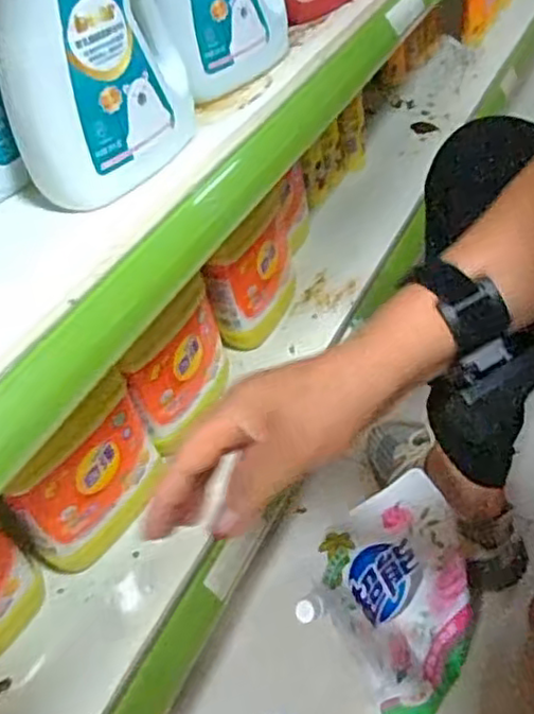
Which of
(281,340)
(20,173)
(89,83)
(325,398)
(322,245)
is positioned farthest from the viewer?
(322,245)

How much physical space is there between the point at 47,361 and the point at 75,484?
22.7cm

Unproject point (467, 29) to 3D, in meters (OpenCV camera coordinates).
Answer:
(0.429, -0.705, 1.394)

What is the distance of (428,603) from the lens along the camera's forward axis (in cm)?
69.0

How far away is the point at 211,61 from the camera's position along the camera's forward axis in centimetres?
67.9

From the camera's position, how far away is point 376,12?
0.820 m

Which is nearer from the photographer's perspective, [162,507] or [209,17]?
[162,507]

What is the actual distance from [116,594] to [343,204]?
657 millimetres

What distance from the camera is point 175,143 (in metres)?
0.644

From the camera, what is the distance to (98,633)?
29.44 inches

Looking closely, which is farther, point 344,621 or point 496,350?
point 344,621

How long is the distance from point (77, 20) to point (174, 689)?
603 millimetres

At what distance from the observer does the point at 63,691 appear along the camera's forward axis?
28.17 inches

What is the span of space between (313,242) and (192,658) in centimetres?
58.5

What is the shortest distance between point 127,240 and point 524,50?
1123 mm

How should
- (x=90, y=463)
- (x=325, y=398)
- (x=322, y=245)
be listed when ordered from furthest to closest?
(x=322, y=245)
(x=90, y=463)
(x=325, y=398)

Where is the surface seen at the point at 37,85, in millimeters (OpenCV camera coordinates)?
(-177, -214, 553)

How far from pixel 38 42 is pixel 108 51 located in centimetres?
5.0

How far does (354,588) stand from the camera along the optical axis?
670 mm

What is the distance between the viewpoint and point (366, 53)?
0.779 m

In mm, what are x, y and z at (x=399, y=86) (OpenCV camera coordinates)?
(271, -555, 1355)

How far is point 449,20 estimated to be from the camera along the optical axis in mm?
1399

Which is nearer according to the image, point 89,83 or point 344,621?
point 89,83
